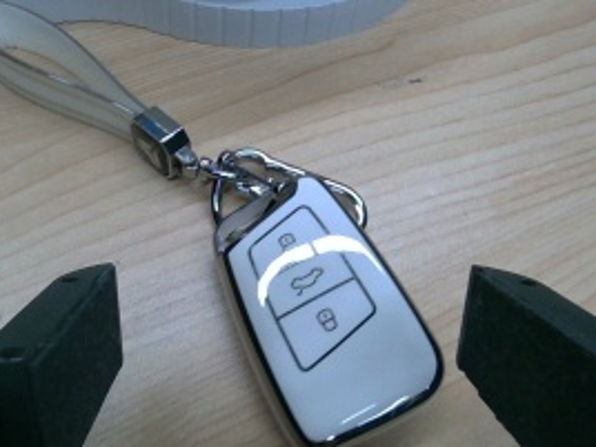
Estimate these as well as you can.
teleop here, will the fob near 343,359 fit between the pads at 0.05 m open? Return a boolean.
True
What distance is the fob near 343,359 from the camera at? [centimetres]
10.7 cm
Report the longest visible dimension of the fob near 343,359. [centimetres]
6.5 cm
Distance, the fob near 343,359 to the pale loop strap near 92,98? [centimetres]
10.6 cm
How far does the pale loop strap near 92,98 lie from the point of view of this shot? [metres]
0.146 m
